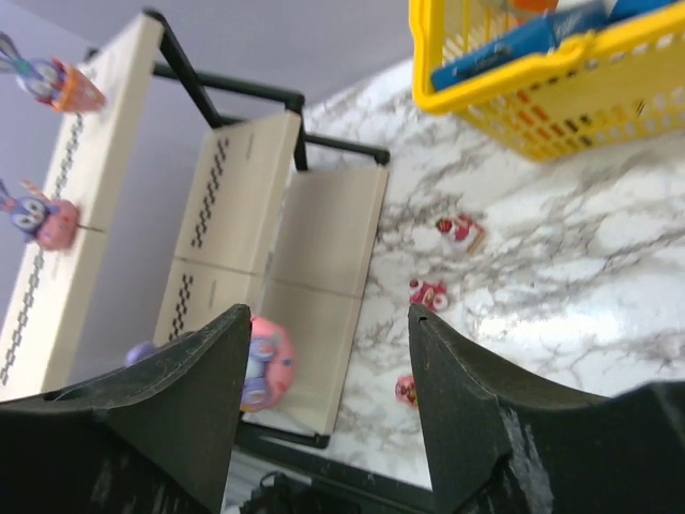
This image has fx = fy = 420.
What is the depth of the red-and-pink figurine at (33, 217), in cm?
42.0
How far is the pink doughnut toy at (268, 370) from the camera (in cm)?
25.4
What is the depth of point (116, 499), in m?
0.066
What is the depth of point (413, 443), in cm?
60.0
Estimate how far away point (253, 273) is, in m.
0.556
